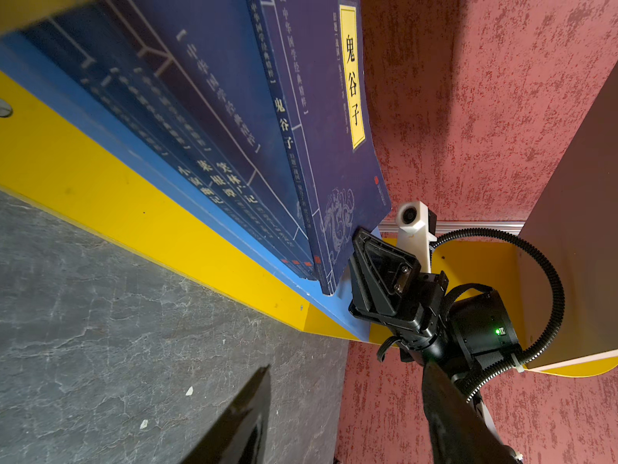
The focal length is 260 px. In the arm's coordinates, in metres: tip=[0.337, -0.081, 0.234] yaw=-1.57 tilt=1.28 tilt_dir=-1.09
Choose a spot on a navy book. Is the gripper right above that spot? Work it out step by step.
Navy book: at (308, 33)
Spot straight below the gripper: (3, 318)
Gap right in the picture ≈ 0.033 m
Gap up in the picture ≈ 0.145 m
Picture right, in the arm's axes = (cos(yaw), sin(yaw)) = (cos(-1.57), sin(-1.57)) = (0.001, -1.000)
Picture up, in the arm's axes = (-sin(yaw), cos(yaw)) = (1.000, 0.001)
Move = gap right × picture right + gap up × picture up = 0.033 × (0.001, -1.000) + 0.145 × (1.000, 0.001) = (0.145, -0.033) m
New position = tip + move = (0.337, -0.081) + (0.145, -0.033) = (0.482, -0.114) m
Distance to move = √(0.145² + (-0.033)²) = 0.149 m
Lined up (within 0.02 m)? 0.149 ≥ 0.02, so no
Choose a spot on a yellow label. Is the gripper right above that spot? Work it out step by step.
Yellow label: at (349, 44)
Spot straight below the gripper: (3, 318)
Gap right in the picture ≈ 0.080 m
Gap up in the picture ≈ 0.168 m
Picture right, in the arm's axes = (cos(yaw), sin(yaw)) = (cos(-1.57), sin(-1.57)) = (0.001, -1.000)
Picture up, in the arm's axes = (-sin(yaw), cos(yaw)) = (1.000, 0.001)
Move = gap right × picture right + gap up × picture up = 0.080 × (0.001, -1.000) + 0.168 × (1.000, 0.001) = (0.168, -0.080) m
New position = tip + move = (0.337, -0.081) + (0.168, -0.080) = (0.505, -0.161) m
Distance to move = √(0.168² + (-0.080)²) = 0.186 m
Lined up (within 0.02 m)? 0.186 ≥ 0.02, so no
